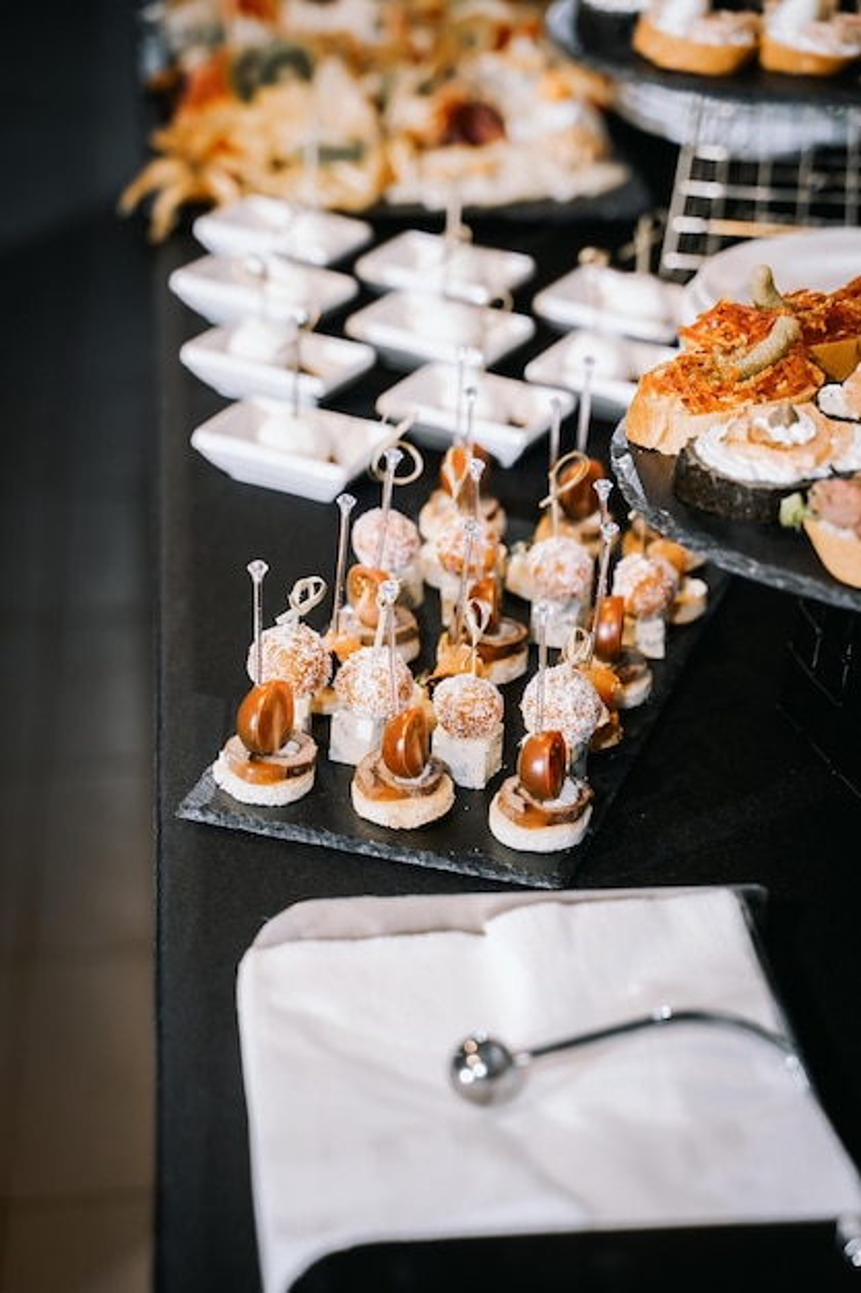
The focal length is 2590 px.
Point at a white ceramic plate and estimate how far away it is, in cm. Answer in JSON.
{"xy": [273, 453], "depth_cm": 144.3}
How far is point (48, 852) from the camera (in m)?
1.775
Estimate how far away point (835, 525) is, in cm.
109.3
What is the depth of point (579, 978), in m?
1.045
